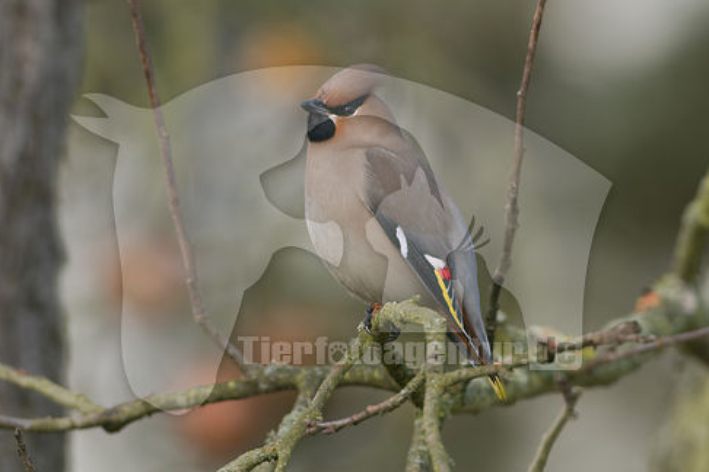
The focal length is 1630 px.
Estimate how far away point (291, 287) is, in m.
0.93
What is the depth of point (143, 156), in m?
0.96
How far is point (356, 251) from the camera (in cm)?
86.7
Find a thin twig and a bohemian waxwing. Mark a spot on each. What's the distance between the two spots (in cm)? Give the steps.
Thin twig: at (536, 468), depth ≈ 78.5 cm
Bohemian waxwing: at (387, 211), depth ≈ 86.3 cm
Offset across the image ≈ 14.4 cm
Depth offset = 86.3 − 78.5 = 7.8 cm
Straight-line distance = √(offset across the image² + depth offset²) = √(14.4² + 7.8²) = 16.4 cm
